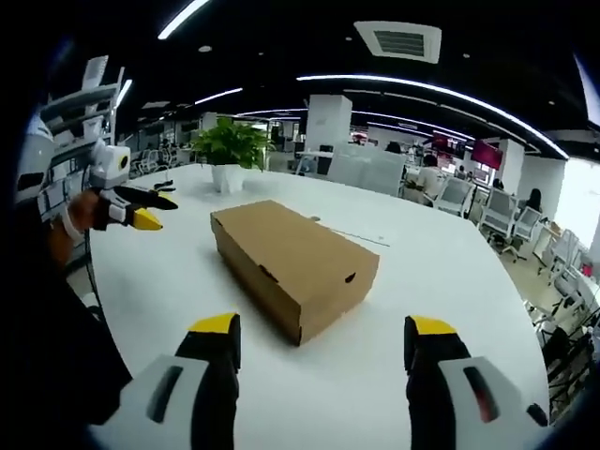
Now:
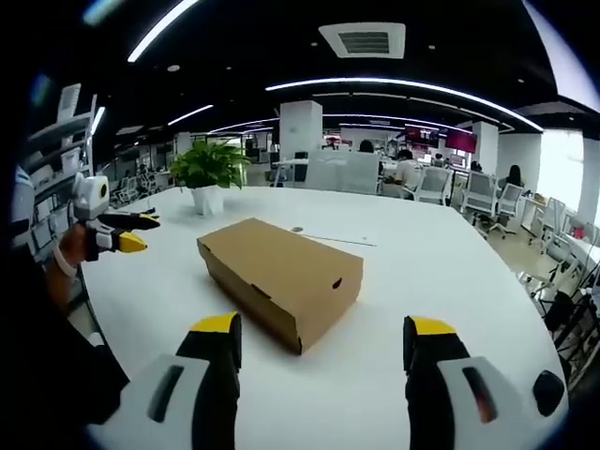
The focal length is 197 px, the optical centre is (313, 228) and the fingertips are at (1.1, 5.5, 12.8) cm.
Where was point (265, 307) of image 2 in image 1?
[270, 290]
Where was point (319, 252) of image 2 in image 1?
[335, 243]
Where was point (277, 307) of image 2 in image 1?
[282, 292]
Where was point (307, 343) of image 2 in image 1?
[308, 334]
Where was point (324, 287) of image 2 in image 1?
[336, 279]
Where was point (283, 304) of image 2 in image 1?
[290, 290]
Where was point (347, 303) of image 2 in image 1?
[356, 299]
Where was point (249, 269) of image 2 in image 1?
[260, 250]
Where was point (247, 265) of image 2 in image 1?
[259, 246]
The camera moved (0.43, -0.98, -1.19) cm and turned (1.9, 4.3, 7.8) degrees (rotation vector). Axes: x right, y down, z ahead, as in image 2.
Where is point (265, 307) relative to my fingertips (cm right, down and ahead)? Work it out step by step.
Same point in image 1: (270, 290)
Lens distortion: small
Corrected for the turn = (270, 290) rotated by (-1.9, -4.3, -7.8) degrees = (263, 305)
Shift in x = 263 - 265 = -2 px, too small to triangulate
Depth by eye ~ 23.4 cm
Right of the camera ~ -6.1 cm
Down from the camera ~ 10.0 cm
From the fingertips = (right, down, depth) - fingertips = (-6.1, 10.0, 23.4) - (1.1, 5.5, 12.8) = (-7.2, 4.5, 10.6) cm
If I closed now, would that point be between the fingertips? no
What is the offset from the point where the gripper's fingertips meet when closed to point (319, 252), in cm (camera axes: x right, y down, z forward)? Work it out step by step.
Same point in image 1: (335, 243)
Lens distortion: small
Corrected for the turn = (335, 243) rotated by (-1.9, -4.3, -7.8) degrees = (322, 247)
Shift in y = 247 - 252 = -5 px, too small to triangulate
Depth by eye ~ 31.5 cm
Right of the camera = (x - centre x) * depth / focal length = (319 - 313) * 31.5 / 197 = 1.0 cm
Down from the camera = (y - centre y) * depth / focal length = (252 - 228) * 31.5 / 197 = 3.8 cm
From the fingertips = (right, down, depth) - fingertips = (1.0, 3.8, 31.5) - (1.1, 5.5, 12.8) = (-0.1, -1.7, 18.7) cm
If I closed now, would that point be between the fingertips? no
